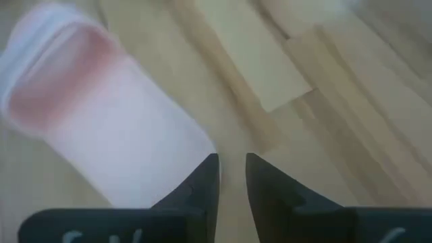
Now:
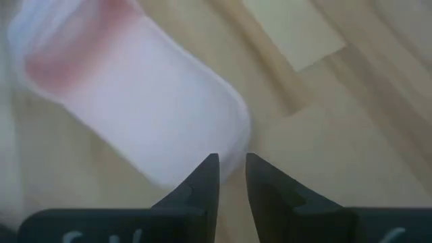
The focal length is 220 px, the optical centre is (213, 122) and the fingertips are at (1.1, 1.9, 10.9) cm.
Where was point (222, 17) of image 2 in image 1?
[203, 58]
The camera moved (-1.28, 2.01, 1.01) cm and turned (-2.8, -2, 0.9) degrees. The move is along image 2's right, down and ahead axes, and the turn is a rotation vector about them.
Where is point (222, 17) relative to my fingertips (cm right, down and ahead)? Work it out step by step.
In image 1: (203, 58)
Lens distortion: small
Corrected for the turn = (203, 58) rotated by (2.8, 2, -0.9) degrees = (209, 46)
Disparity in y = 46 - 17 = 29 px
Pixels from centre = 46 - 122 = -76 px
Depth = (focal length * move down - pixels from centre * move ahead) / disparity = (220 * 2.01 - (-76) * 1.01) / 29 = (442.2 - (-76.76)) / 29 = 518.96 / 29 = 17.9 cm
Right of the camera = (x - centre x) * depth / focal length = (222 - 213) * 17.9 / 220 = 0.7 cm
Down from the camera = (y - centre y) * depth / focal length = (17 - 122) * 17.9 / 220 = -8.5 cm
Offset = (right, down, depth) - fingertips = (0.7, -8.5, 17.9) - (1.1, 1.9, 10.9) = (-0.4, -10.4, 7.0) cm
Would closing now pinch that exact spot? no
